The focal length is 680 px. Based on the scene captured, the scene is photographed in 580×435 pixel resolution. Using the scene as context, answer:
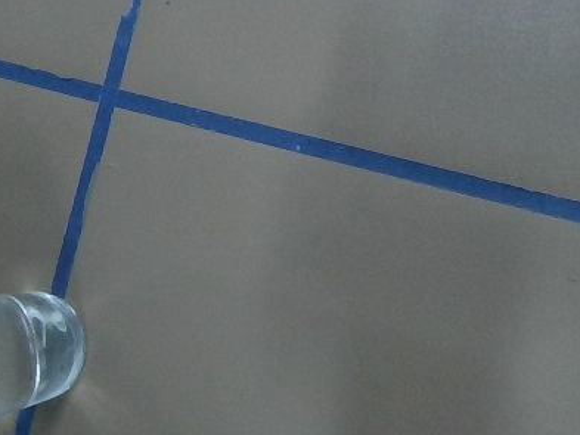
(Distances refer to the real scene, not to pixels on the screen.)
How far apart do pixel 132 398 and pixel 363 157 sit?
0.596ft

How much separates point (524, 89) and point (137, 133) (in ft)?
0.678

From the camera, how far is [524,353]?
12.79 inches

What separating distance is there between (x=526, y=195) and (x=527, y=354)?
7.7 cm

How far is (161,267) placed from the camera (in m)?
0.378

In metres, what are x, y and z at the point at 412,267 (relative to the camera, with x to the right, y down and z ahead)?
(0.062, 0.025, 0.340)

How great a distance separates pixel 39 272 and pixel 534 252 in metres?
0.270

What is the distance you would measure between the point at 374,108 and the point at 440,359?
13.1 cm

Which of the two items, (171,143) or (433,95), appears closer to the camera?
(433,95)

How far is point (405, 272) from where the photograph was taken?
1.118 feet

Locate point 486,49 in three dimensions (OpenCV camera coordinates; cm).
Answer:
(9.7, -8.4, 33.0)

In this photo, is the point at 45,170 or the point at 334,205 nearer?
the point at 334,205

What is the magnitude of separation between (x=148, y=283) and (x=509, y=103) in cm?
21.3

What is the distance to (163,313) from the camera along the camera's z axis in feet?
1.237

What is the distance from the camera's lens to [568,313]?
31.9 centimetres

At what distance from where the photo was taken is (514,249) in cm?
32.6

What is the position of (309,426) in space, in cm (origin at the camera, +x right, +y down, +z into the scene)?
(1.0, 10.8, 35.4)

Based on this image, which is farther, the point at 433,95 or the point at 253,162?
the point at 253,162

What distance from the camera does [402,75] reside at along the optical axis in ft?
1.121

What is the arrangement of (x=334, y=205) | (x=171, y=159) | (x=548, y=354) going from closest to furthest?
(x=548, y=354)
(x=334, y=205)
(x=171, y=159)

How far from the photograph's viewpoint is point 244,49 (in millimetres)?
365

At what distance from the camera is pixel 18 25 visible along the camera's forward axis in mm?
403

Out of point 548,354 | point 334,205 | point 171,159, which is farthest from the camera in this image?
point 171,159
